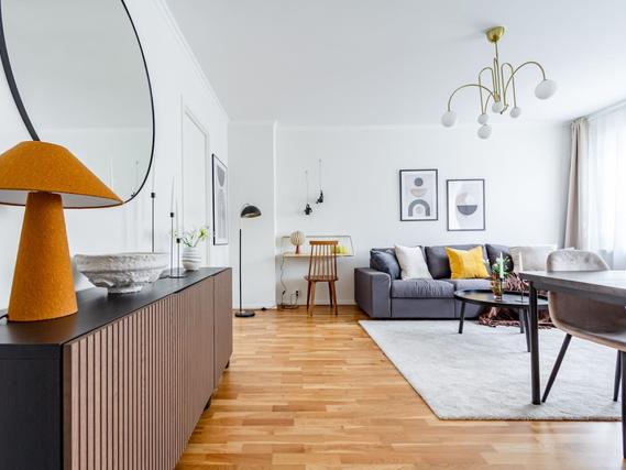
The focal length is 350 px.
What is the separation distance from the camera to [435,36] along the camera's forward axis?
2.74 meters

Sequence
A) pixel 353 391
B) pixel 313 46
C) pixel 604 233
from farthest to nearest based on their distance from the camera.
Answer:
pixel 604 233 → pixel 313 46 → pixel 353 391

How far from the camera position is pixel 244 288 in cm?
462

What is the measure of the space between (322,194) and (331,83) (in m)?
1.72

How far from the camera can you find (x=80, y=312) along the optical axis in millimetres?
937

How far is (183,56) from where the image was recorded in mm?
2726

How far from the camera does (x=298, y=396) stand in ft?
6.66

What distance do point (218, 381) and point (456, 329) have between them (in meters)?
2.52

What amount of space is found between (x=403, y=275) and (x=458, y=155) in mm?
2008

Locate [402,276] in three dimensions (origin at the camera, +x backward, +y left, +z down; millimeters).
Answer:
(-4409, -1108, 524)

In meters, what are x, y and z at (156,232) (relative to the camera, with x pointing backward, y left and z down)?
(-2.09, 0.96, -0.01)

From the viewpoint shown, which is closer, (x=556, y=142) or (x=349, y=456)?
(x=349, y=456)

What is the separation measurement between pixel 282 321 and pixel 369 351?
1296mm

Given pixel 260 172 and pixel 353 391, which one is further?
pixel 260 172

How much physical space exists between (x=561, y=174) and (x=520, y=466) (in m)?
4.88

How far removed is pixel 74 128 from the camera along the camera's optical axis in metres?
1.27

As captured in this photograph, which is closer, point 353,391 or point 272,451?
point 272,451

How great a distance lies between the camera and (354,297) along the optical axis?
4.93 m

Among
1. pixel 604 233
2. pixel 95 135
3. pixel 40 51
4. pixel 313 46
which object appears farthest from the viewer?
pixel 604 233

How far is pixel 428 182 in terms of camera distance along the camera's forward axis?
16.5 feet

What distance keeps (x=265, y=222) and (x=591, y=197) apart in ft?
14.1

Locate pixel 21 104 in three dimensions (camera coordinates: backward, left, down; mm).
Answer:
(-1032, 899, -403)

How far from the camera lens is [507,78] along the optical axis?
3.49 meters
